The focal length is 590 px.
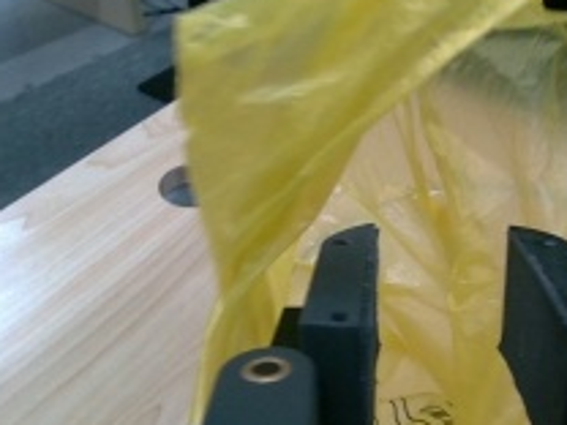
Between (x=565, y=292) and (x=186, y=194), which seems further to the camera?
(x=186, y=194)

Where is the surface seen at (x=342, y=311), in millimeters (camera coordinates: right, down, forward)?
(8, 13, 79)

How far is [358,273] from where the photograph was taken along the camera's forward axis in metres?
0.09

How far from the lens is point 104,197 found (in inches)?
17.24

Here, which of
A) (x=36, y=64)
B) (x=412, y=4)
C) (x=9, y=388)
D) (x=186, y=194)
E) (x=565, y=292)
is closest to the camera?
(x=565, y=292)

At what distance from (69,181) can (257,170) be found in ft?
1.22

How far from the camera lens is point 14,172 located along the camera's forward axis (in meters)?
1.47

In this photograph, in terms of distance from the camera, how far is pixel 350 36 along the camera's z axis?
0.10 metres

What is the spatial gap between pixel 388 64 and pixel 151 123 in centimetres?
42.1

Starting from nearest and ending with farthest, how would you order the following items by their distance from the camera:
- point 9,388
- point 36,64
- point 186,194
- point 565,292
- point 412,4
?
point 565,292 → point 412,4 → point 9,388 → point 186,194 → point 36,64

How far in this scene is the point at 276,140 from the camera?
10.8cm

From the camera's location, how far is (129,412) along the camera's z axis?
315 millimetres

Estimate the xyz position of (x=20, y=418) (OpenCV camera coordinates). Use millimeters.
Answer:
(-129, 103, 315)

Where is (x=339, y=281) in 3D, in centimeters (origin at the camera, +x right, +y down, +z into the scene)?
(0.9, 1.0, 8.8)

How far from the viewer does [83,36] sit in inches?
77.07

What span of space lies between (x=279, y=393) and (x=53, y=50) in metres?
2.00

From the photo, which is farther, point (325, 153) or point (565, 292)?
point (325, 153)

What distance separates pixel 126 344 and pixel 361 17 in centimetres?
28.4

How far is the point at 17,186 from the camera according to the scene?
1.43m

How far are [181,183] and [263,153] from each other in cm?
34.6

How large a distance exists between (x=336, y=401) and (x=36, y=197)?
15.82 inches

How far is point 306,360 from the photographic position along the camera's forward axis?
72 mm
